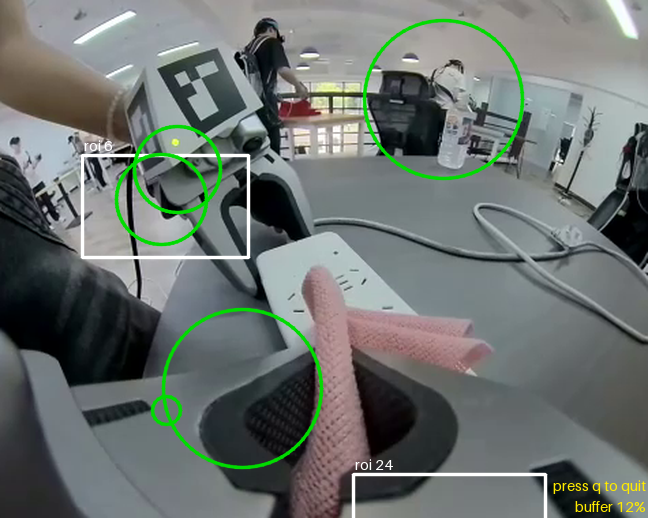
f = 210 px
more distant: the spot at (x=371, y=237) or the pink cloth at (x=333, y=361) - the spot at (x=371, y=237)
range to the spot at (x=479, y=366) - 0.13 m
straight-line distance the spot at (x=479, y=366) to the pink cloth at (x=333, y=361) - 0.13 m
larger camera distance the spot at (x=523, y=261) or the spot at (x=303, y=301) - the spot at (x=523, y=261)
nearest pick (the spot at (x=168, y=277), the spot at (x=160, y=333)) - the spot at (x=160, y=333)
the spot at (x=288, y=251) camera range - 0.19 m
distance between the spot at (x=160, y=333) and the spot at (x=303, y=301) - 0.14 m
